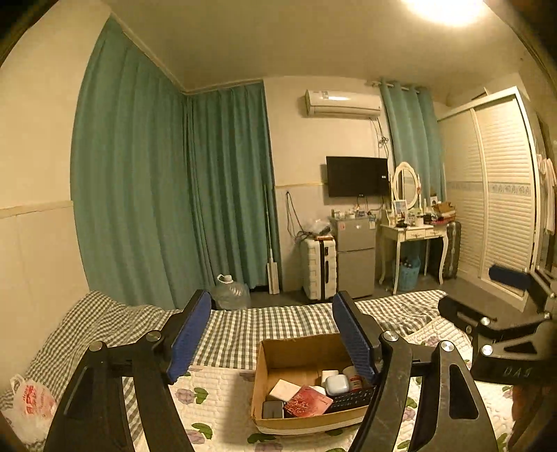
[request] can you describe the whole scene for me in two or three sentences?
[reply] it's a bedroom seen from over a bed, with a cardboard box of small items sitting on floral and checked bedding and the black gripper fingers in front. tall teal curtains hang on the left, and at the back there's a suitcase, a small fridge with a tv above it, and an air conditioner high on the wall. on the right there's a white dressing table with an oval mirror and a closet with white slatted doors.
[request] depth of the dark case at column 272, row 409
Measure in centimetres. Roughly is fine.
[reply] about 30 centimeters
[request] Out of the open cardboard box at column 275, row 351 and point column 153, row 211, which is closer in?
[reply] the open cardboard box at column 275, row 351
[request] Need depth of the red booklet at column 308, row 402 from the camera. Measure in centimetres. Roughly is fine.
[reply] about 31 centimeters
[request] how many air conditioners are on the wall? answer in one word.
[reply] one
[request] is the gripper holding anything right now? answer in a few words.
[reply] no, it's empty
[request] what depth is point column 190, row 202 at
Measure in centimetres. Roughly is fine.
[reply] about 220 centimeters
